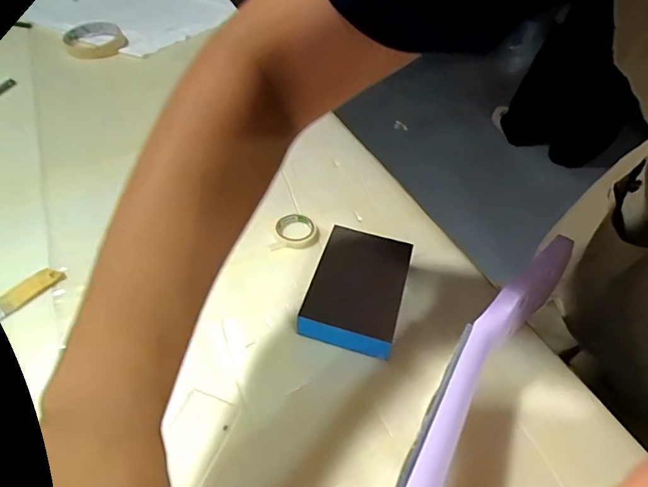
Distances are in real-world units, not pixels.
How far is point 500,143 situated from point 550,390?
1606 millimetres

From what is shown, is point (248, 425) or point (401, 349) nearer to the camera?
point (248, 425)

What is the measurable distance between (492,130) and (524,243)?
0.493 metres

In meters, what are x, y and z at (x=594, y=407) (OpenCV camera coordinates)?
(0.183, 0.110, 0.296)

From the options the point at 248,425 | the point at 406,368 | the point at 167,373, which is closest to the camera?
the point at 167,373

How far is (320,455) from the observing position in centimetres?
27.2

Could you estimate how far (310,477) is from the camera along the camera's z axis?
0.865 ft

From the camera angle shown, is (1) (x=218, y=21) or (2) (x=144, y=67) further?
(1) (x=218, y=21)

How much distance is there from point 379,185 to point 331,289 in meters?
0.158

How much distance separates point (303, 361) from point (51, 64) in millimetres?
583

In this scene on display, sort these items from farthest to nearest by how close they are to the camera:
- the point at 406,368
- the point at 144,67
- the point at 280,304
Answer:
the point at 144,67
the point at 280,304
the point at 406,368

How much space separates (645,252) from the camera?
324mm

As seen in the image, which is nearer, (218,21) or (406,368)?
(406,368)

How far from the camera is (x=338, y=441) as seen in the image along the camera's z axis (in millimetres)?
278

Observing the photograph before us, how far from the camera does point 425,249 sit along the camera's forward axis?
0.390 meters

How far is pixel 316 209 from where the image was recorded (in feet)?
1.372

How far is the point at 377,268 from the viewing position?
0.349 meters

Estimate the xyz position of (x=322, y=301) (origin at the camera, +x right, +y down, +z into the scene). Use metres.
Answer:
(-0.001, 0.043, 0.325)

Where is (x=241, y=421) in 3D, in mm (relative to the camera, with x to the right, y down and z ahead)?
(-53, 115, 284)

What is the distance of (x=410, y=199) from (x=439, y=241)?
0.060m

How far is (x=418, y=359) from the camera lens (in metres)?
0.318

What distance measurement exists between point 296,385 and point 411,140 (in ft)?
4.695

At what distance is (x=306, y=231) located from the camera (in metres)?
0.398
